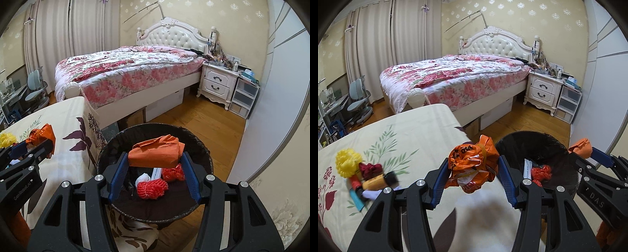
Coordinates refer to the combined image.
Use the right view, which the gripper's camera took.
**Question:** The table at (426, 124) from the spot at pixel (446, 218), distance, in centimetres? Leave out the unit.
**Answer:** 22.7

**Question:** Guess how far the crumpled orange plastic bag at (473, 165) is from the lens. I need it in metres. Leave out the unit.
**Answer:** 0.098

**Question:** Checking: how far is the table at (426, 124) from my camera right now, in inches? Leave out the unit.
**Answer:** 11.3

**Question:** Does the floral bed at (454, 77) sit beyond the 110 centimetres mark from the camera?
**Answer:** No

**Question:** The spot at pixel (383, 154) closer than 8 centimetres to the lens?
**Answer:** No

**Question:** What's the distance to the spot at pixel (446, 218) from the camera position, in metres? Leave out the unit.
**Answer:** 0.123

